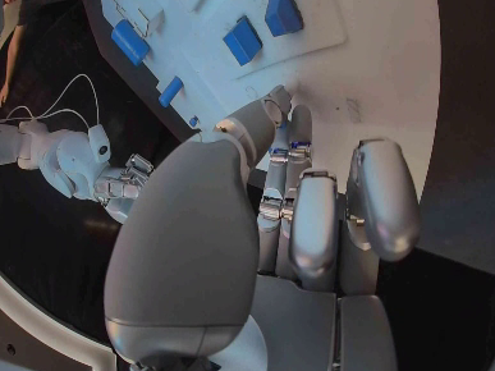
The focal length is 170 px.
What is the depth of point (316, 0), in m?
0.07
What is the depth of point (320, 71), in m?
0.11
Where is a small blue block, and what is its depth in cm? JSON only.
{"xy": [243, 41], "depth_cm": 10.5}
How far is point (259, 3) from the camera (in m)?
0.09
